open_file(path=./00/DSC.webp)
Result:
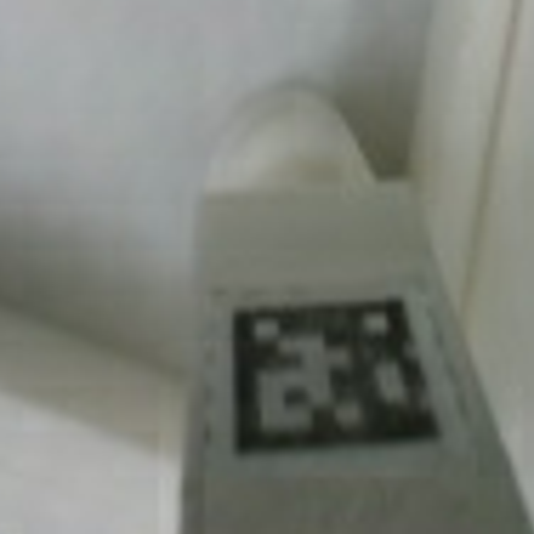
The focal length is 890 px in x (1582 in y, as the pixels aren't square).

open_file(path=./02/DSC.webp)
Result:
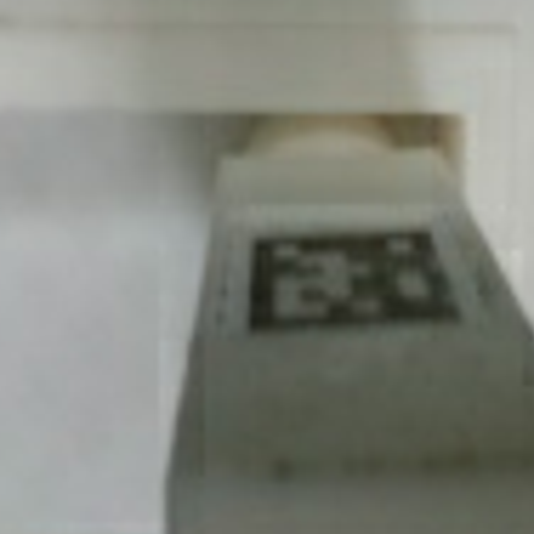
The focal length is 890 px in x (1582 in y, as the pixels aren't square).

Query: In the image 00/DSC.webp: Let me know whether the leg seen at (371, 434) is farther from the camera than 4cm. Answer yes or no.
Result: Yes.
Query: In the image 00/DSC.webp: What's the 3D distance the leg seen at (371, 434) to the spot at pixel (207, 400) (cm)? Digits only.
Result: 1.7
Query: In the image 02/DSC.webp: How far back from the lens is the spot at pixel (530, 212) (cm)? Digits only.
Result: 12.3
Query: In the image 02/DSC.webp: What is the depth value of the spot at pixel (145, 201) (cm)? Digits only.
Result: 15.0
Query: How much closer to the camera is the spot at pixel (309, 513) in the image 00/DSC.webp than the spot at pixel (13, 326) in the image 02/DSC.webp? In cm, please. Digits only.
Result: 7.4
